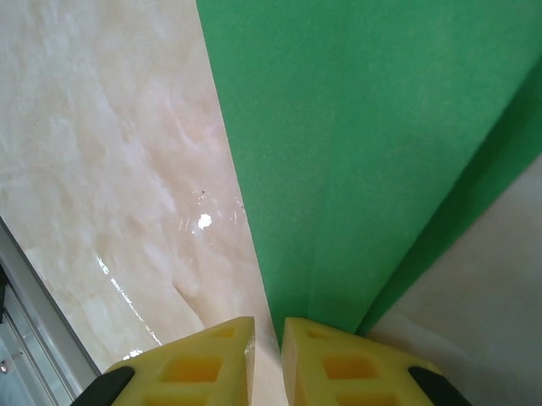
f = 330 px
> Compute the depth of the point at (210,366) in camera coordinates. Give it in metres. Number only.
0.071
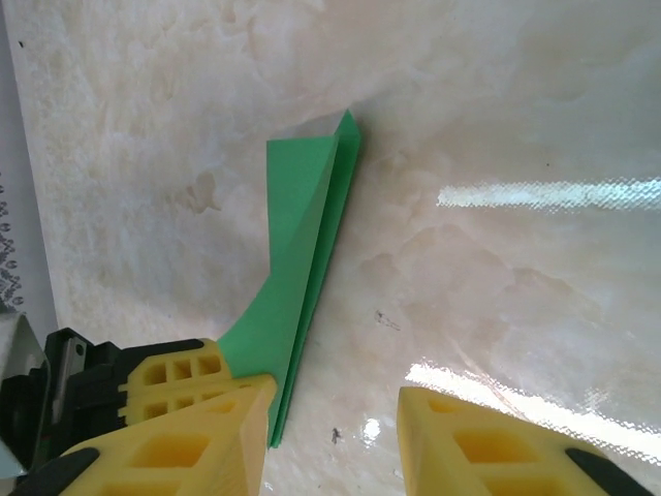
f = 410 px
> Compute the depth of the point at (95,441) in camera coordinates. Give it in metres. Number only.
0.067
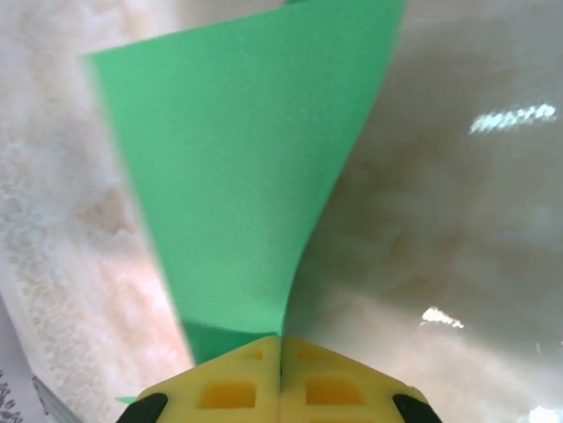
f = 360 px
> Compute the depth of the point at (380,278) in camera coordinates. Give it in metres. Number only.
0.100
